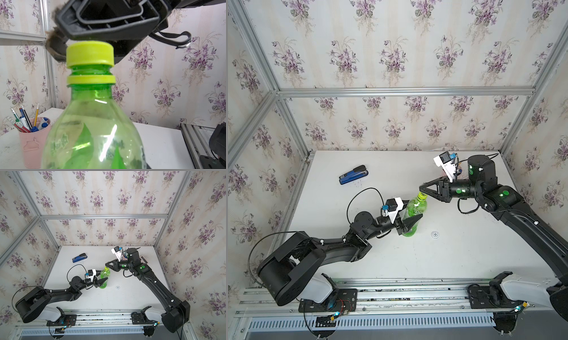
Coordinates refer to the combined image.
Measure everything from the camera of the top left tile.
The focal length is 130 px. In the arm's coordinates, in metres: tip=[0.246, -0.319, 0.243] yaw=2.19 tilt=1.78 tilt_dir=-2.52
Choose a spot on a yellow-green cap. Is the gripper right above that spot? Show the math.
Yellow-green cap: pixel (89, 53)
Where the gripper would land: (98, 167)
Gap right in the picture: about -0.005 m
Gap up in the picture: about -0.005 m, after correcting for the viewing angle (in raw pixels, the point is above the landing spot)
Picture right, in the arm's axes = (cos(yaw), sin(yaw)) = (cos(2.19), sin(2.19)) = (-0.580, 0.814)
Picture up, in the arm's axes = (-sin(yaw), cos(yaw)) = (-0.814, -0.580)
Move = gap right * picture right + gap up * picture up = -0.005 * (-0.580, 0.814) + (-0.005) * (-0.814, -0.580) = (0.007, -0.001) m
Target = tip + move = (0.246, -0.319) + (0.007, -0.001) = (0.253, -0.320) m
Length of the move = sqrt(0.007^2 + (-0.001)^2) = 0.007 m
Lined up (within 0.02 m)? 0.007 < 0.02, so yes
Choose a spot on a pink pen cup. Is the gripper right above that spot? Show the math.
Pink pen cup: pixel (31, 145)
Where the gripper would land: (98, 167)
Gap right in the picture: about -0.186 m
Gap up in the picture: about 0.242 m
Picture right, in the arm's axes = (cos(yaw), sin(yaw)) = (cos(2.19), sin(2.19)) = (-0.580, 0.814)
Picture up, in the arm's axes = (-sin(yaw), cos(yaw)) = (-0.814, -0.580)
Move = gap right * picture right + gap up * picture up = -0.186 * (-0.580, 0.814) + 0.242 * (-0.814, -0.580) = (-0.089, -0.292) m
Target = tip + move = (0.246, -0.319) + (-0.089, -0.292) = (0.157, -0.611) m
Length of the move = sqrt((-0.089)^2 + (-0.292)^2) = 0.305 m
Lined up (within 0.02 m)? 0.305 >= 0.02, so no
